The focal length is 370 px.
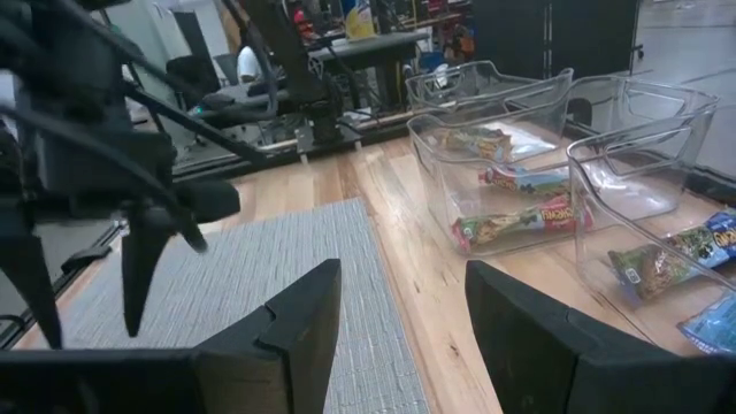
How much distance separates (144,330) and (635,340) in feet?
1.376

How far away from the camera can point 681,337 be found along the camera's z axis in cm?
25.1

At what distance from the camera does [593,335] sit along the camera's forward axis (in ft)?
0.205

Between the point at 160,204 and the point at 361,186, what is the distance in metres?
0.358

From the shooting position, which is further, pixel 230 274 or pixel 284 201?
pixel 284 201

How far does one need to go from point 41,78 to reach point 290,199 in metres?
0.396

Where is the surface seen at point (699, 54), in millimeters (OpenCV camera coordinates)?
(3296, -1526, 3665)

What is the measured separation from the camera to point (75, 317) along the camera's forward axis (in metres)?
0.407

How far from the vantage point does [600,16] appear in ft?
10.882

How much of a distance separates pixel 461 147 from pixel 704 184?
301mm

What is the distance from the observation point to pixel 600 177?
30.7 centimetres

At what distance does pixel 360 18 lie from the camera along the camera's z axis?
1.372 metres

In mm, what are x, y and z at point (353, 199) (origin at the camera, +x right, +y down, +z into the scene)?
(-22, -12, 541)

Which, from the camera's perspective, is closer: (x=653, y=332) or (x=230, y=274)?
(x=653, y=332)

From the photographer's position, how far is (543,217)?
36.3cm

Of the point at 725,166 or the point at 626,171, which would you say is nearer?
the point at 626,171

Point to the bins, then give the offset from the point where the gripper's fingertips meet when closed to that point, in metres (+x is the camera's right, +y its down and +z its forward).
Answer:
(495, 198), offset (0.118, -0.028, 0.270)

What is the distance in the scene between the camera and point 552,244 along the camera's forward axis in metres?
0.363
